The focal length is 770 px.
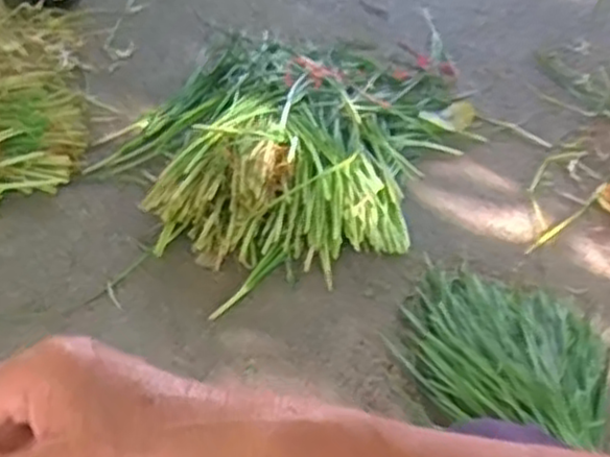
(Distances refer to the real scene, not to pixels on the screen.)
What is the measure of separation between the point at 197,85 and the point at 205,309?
0.491 meters

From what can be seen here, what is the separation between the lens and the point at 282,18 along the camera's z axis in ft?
5.029

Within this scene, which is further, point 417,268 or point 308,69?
point 308,69

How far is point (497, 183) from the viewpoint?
1.263m

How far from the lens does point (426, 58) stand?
4.874 feet

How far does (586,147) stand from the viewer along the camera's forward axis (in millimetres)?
1331

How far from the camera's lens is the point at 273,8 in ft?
5.060

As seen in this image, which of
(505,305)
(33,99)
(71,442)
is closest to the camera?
(71,442)

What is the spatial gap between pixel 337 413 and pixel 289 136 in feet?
2.828

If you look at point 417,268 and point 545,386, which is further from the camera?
point 417,268

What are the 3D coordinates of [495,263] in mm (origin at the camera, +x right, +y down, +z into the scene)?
(278, 51, 1139)

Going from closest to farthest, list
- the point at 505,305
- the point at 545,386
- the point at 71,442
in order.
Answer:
the point at 71,442 → the point at 545,386 → the point at 505,305

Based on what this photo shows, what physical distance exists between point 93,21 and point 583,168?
36.79 inches

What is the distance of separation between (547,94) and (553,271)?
1.529 feet

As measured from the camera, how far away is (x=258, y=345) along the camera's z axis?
3.206 ft

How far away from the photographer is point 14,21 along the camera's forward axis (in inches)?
55.69

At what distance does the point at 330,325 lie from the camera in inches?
40.95

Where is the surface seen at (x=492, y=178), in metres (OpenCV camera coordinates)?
(0.306, -0.081, 1.274)

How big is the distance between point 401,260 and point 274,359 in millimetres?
273

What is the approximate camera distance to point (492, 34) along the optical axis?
1554 mm

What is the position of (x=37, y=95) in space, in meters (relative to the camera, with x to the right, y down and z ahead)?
(-0.435, -0.216, 1.246)

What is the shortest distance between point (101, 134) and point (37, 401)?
1.000m

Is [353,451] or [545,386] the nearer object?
[353,451]
